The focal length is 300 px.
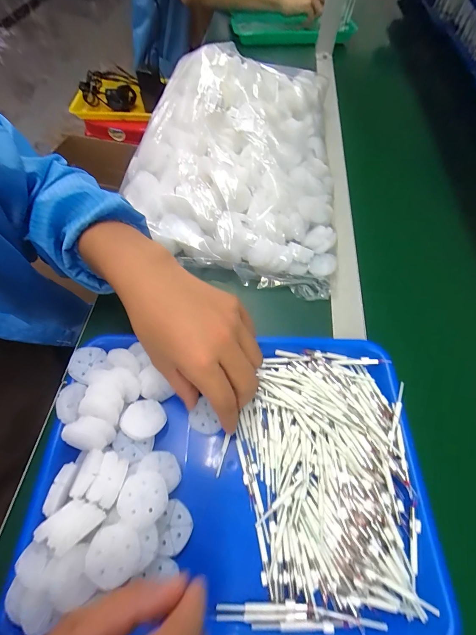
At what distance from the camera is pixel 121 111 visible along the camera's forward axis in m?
0.915

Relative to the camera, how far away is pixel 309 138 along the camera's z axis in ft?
1.565

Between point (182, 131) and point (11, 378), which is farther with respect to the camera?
point (182, 131)

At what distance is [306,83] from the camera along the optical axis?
497 mm

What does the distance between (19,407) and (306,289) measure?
348mm

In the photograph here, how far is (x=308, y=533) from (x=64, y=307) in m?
0.366

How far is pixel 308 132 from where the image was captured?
484mm

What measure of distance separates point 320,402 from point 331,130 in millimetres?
480

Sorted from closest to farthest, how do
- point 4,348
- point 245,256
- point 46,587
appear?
1. point 46,587
2. point 4,348
3. point 245,256

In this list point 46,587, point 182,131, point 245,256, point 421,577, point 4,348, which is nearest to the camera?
point 46,587

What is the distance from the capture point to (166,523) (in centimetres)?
25.4

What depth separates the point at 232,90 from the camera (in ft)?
1.529

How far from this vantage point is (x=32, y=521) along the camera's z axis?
23.5cm

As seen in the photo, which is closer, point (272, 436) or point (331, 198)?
point (272, 436)

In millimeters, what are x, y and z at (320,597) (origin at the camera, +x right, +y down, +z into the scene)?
(64, 219, 234)

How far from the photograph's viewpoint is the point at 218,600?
23.5 cm

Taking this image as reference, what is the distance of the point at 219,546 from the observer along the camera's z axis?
0.844 feet

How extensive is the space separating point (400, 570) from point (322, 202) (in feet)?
1.334

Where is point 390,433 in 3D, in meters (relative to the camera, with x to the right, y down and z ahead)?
(0.140, 0.106, 0.273)

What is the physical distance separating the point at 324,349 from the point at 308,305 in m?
0.077

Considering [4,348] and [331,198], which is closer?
[4,348]

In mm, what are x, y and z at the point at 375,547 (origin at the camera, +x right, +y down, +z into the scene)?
(110, 184, 239)

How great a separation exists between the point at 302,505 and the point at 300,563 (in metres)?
0.040
